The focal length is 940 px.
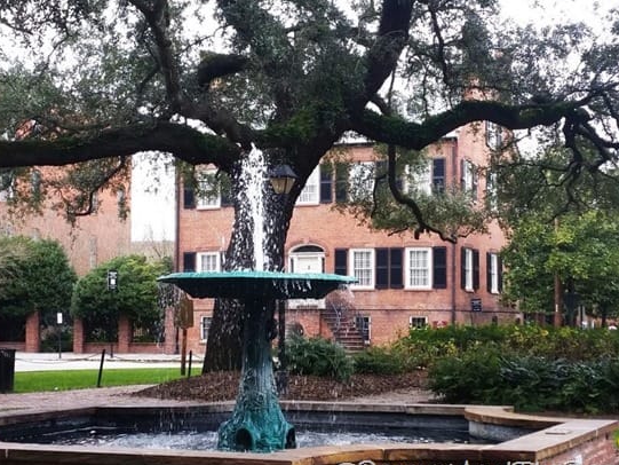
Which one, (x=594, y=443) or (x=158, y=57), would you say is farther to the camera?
(x=158, y=57)

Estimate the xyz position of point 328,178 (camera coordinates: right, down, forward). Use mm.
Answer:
(846, -2363, 40921)

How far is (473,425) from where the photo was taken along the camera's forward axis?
11.6 m

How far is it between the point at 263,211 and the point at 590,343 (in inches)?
335

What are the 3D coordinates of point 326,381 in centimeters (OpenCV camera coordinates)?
(34, 297, 1871)

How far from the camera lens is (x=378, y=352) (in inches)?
870

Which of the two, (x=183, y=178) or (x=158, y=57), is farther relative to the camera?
(x=183, y=178)

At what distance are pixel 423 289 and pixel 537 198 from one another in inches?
620

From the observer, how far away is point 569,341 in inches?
892

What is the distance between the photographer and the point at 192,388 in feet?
58.0

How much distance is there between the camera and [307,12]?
1880 cm

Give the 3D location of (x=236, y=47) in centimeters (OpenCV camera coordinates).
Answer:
(-150, -379, 1933)

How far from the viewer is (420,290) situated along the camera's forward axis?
40.3m

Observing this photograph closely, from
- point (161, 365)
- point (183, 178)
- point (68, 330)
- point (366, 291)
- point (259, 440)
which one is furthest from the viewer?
point (68, 330)

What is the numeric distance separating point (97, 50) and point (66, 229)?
38.0m

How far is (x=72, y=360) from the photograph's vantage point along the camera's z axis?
1565 inches

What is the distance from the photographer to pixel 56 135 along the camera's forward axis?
21.0 metres

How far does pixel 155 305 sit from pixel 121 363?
1084 centimetres

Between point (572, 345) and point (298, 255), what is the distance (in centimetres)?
2160

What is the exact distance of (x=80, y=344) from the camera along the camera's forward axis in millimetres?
47447

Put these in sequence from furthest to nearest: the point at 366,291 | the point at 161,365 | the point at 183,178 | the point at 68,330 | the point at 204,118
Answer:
1. the point at 68,330
2. the point at 366,291
3. the point at 161,365
4. the point at 183,178
5. the point at 204,118

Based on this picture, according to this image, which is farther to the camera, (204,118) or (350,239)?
(350,239)

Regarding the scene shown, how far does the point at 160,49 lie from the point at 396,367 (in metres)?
9.37
